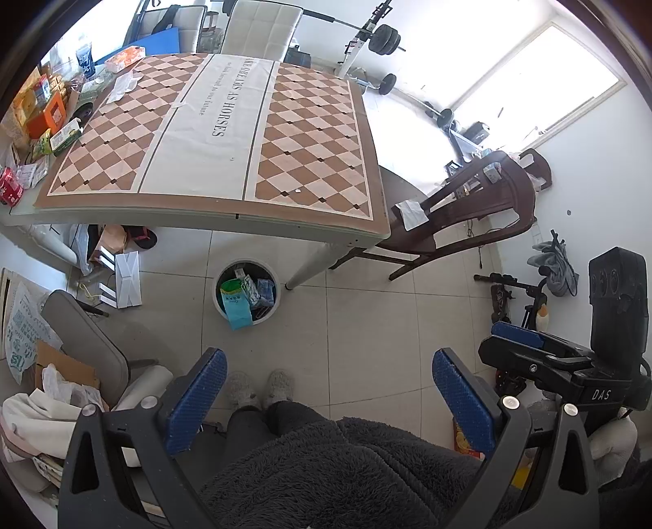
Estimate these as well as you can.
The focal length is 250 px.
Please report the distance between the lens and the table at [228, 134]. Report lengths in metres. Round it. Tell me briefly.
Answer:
0.44 m from the camera.
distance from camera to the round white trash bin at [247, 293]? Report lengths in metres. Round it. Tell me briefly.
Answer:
Close to 0.85 m.
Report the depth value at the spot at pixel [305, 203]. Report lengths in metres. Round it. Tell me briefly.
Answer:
0.46 m or so.
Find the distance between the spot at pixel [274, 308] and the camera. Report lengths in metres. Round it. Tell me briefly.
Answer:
Depth: 0.84 m.
